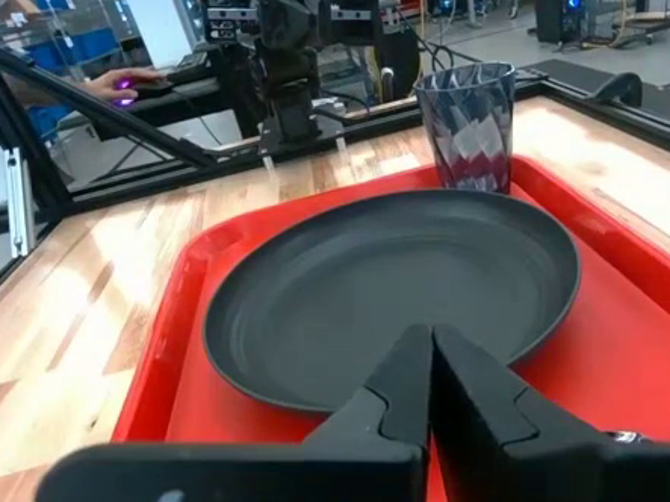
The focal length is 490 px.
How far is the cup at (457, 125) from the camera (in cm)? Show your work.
True size ≈ 7.4 cm
Edges: (425, 124), (510, 128)
Size in pixels = √((510 − 425)² + (128 − 124)²) = 85 px
Depth = focal length × true size ÷ size in pixels = 490 × 7.4 ÷ 85 = 42.7 cm
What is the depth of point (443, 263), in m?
0.386
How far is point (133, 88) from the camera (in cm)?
106.8
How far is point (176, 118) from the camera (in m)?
1.083
